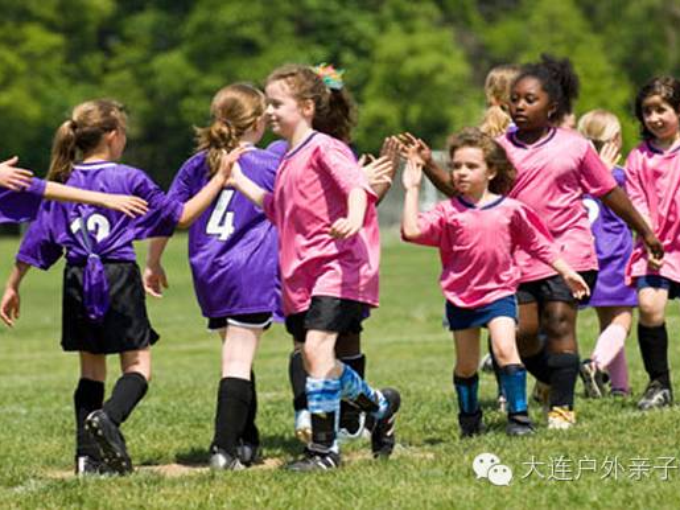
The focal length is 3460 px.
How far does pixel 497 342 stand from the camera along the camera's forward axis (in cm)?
1713

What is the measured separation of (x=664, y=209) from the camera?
19.8 meters

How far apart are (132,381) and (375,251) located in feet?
4.66

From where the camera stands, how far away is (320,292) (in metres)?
15.3

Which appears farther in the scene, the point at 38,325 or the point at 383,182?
the point at 38,325

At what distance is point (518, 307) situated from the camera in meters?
18.3

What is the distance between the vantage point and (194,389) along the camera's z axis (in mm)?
26026

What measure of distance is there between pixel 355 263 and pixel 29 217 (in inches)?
58.8

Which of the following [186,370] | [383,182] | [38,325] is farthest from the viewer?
[38,325]

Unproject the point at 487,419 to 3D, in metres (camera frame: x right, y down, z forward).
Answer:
(0.84, 0.93, 19.63)

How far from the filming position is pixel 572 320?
59.7ft

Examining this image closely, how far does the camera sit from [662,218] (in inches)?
783

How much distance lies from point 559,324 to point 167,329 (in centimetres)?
2346

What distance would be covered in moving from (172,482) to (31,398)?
1087 centimetres

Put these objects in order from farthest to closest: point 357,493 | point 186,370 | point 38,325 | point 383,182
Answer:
point 38,325 → point 186,370 → point 383,182 → point 357,493

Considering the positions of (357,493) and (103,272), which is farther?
(103,272)

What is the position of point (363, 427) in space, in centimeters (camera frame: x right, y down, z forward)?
(12, 87, 1756)

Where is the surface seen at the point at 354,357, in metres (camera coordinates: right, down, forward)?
(0.07, 0.51, 17.22)

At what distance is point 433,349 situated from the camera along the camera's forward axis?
3279cm

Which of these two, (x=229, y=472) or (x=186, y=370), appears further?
(x=186, y=370)

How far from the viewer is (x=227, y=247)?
16.9 metres

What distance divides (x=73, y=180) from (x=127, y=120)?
66cm

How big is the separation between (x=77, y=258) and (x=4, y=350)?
2058 cm
